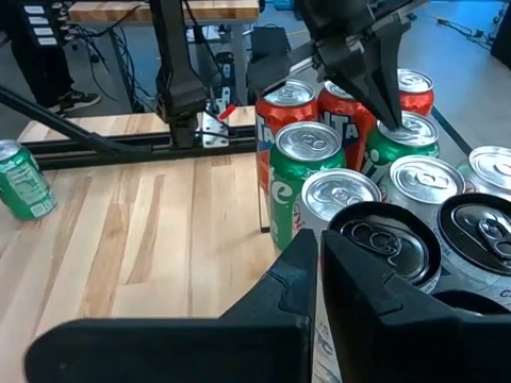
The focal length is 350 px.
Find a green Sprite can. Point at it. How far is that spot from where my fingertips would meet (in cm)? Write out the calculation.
Where the fingertips would meet: at (325, 247), depth ≈ 10.9 cm
Green Sprite can: at (411, 139), depth ≈ 28.7 cm
Ahead = object depth - fingertip depth = 28.7 - 10.9 = 17.8 cm
Right of the fingertips ≈ 8.9 cm
Down from the fingertips ≈ -5.9 cm
Distance = √(ahead² + right² + down²) = √(17.8² + 8.9² + (-5.9)²) = 20.8 cm
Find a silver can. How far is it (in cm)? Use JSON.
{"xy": [500, 171], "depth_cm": 26.3}
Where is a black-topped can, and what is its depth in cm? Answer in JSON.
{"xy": [496, 240], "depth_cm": 16.7}
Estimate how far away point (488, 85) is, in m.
2.767
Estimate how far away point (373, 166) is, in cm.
29.2
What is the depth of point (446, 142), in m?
2.158
